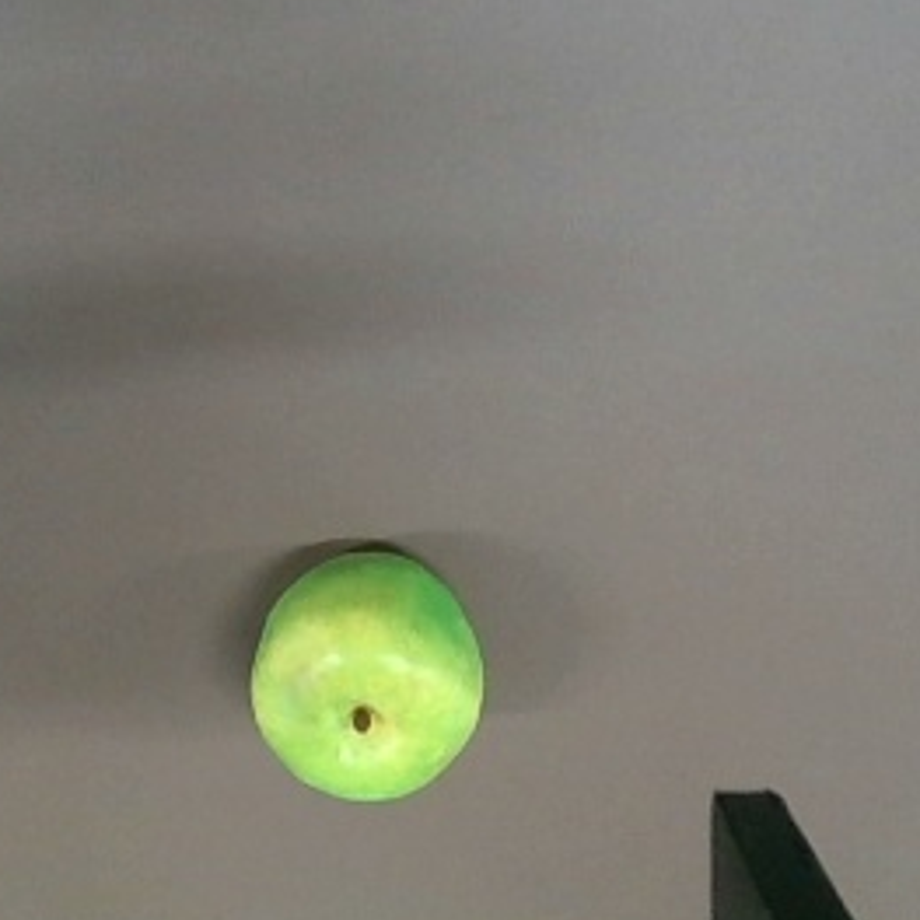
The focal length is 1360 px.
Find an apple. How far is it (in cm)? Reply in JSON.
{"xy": [369, 673], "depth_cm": 45.0}
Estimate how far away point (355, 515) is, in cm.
49.9
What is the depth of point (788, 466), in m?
0.49
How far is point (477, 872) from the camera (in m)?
0.56
